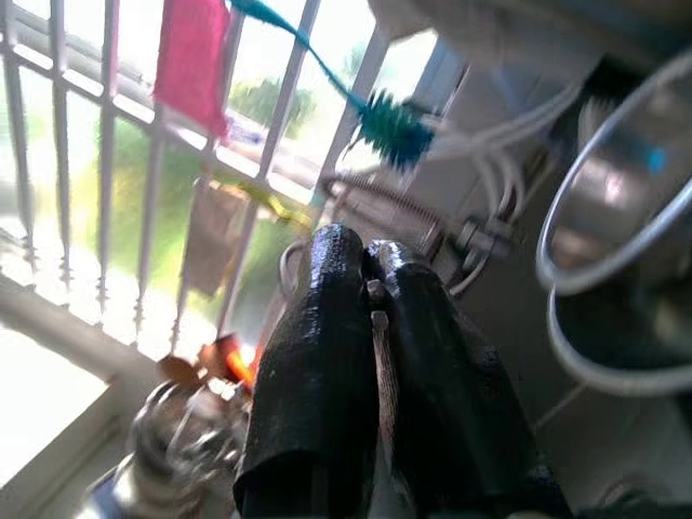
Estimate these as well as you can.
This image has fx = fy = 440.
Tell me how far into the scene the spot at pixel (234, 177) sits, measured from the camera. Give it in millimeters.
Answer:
774
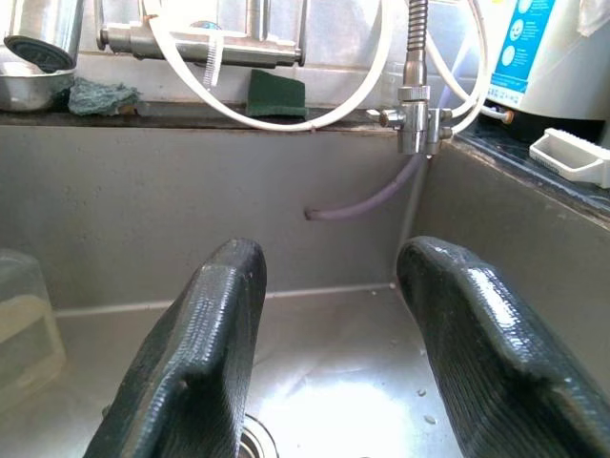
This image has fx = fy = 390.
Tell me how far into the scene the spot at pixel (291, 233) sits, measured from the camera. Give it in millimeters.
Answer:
440
